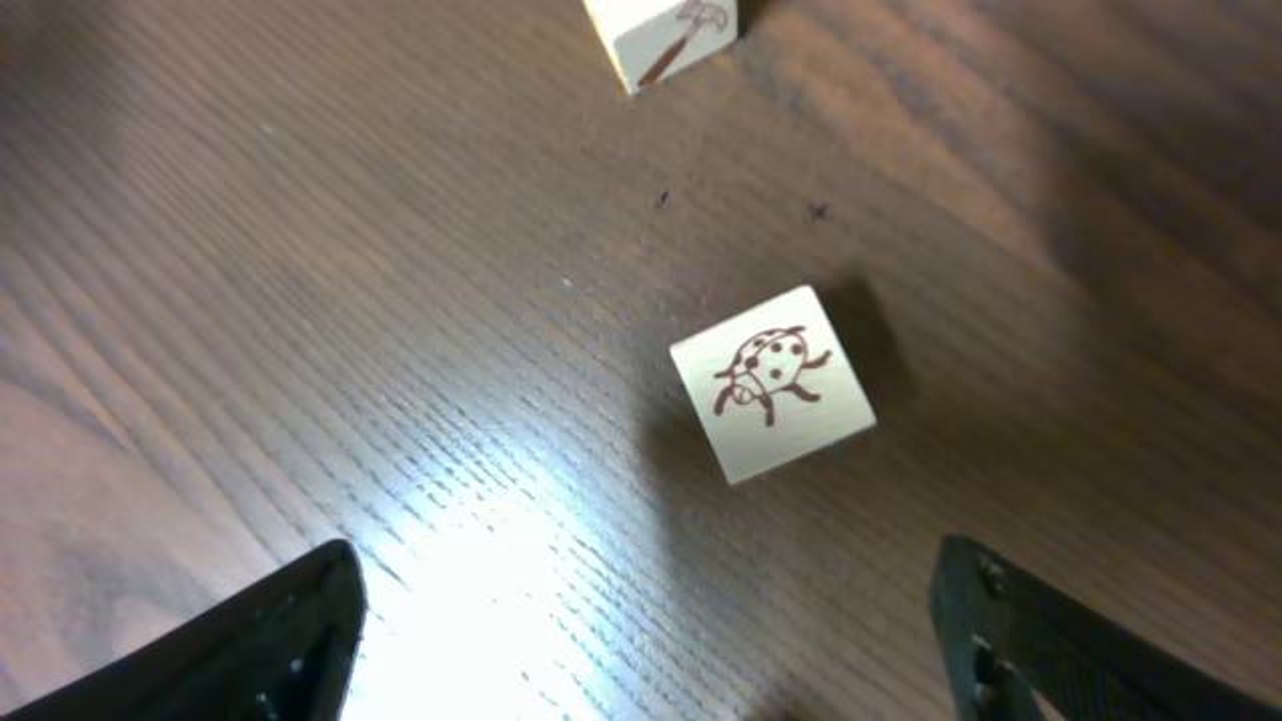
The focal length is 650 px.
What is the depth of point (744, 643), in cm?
15.3
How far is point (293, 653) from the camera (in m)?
0.08
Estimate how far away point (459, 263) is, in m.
0.17
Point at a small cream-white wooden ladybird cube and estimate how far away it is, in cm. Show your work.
Location: (764, 367)
Edges: (699, 419), (843, 352)
Size in the image = sqrt((843 - 699)^2 + (419 - 352)^2) = 159 px
Real size: about 3.0 cm
Depth = focal length * real size / size in the image = 650 * 3.0 / 159 = 12.3 cm
